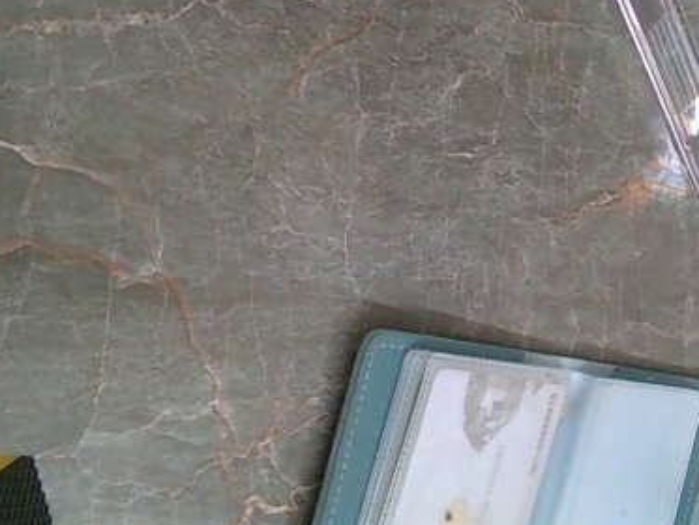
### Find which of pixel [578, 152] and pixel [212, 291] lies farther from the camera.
pixel [578, 152]

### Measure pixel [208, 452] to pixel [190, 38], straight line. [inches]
3.8

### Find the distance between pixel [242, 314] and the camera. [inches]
7.0

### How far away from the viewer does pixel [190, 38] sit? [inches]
6.2

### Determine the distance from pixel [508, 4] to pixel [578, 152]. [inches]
2.0

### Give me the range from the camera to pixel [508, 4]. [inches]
7.7

